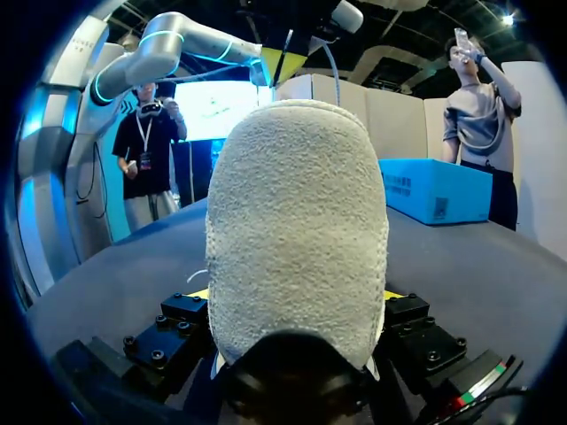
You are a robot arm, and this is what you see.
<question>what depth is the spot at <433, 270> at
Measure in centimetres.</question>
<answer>17.3 centimetres</answer>
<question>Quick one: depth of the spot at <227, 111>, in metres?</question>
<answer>1.518 metres</answer>
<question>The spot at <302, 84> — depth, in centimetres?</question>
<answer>155.0 centimetres</answer>
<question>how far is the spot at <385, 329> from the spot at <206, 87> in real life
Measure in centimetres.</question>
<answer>206.3 centimetres</answer>
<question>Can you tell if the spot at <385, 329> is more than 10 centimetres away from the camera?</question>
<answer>no</answer>
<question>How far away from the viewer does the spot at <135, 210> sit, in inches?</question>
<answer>32.5 inches</answer>
